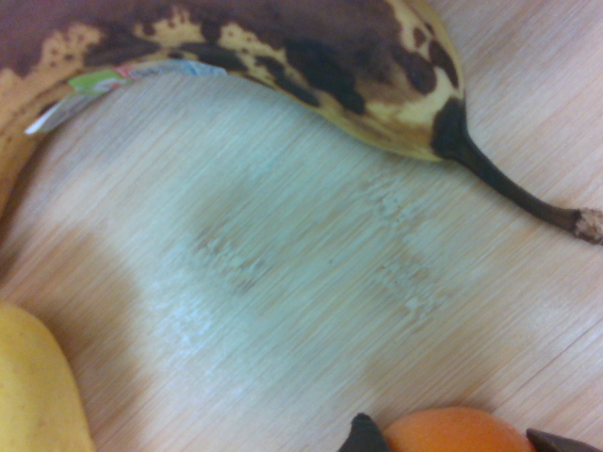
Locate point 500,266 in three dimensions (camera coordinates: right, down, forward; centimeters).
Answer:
(6.3, 1.4, 18.2)

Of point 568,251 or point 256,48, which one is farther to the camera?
point 568,251

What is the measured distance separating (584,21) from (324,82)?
0.279 feet

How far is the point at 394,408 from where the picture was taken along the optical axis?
0.620 ft

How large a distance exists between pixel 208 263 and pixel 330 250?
40 mm

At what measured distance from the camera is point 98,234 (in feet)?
0.614

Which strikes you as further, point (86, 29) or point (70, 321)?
point (70, 321)

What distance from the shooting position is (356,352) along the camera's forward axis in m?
0.188

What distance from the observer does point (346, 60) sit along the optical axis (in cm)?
14.4

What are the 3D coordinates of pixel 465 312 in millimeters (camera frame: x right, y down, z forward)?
(52, 29, 185)

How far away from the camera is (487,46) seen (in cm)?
17.4

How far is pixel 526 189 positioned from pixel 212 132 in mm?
99

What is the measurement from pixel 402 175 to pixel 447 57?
0.041 m

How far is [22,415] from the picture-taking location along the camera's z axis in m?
0.151

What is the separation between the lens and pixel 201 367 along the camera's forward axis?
0.191 metres

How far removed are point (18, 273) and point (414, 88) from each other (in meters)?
0.139

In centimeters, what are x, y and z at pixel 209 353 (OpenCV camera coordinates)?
(-3.1, 4.4, 19.0)

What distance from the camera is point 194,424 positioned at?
7.61 inches

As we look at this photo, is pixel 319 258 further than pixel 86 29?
Yes

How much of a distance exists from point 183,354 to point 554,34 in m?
0.154

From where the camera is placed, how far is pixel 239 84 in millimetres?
180
